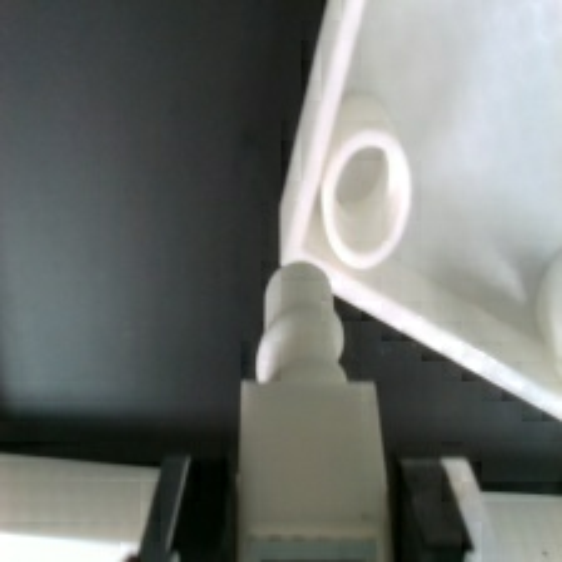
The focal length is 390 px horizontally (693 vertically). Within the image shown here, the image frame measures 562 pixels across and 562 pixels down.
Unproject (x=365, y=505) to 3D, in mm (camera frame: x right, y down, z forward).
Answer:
(14, 23, 70)

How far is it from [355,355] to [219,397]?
0.075m

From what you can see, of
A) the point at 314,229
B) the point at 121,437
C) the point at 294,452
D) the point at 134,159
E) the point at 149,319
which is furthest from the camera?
the point at 121,437

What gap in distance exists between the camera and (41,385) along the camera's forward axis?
0.700 feet

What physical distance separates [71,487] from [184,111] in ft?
0.450

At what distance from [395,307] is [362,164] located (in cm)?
3.7

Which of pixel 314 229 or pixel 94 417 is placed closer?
pixel 314 229

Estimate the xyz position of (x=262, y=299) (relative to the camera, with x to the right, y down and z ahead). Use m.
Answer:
(-0.011, 0.007, 0.199)

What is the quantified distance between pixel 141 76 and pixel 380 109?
99 millimetres

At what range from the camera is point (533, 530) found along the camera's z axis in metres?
0.225

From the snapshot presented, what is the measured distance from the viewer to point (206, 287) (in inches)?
7.75

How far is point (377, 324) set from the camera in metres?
0.203

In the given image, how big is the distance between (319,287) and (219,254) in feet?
0.350

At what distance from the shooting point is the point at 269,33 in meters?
0.162

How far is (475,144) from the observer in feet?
0.563

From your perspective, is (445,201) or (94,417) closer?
(445,201)

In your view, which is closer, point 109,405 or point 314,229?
point 314,229

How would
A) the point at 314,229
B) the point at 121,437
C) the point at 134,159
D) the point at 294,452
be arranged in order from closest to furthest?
the point at 294,452, the point at 314,229, the point at 134,159, the point at 121,437

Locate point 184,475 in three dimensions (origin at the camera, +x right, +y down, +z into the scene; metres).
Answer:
(-0.019, 0.021, 0.074)

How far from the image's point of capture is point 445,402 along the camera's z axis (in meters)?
0.217

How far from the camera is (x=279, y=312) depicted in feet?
0.299

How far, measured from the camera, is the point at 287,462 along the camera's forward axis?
73 mm

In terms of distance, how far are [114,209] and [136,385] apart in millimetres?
59
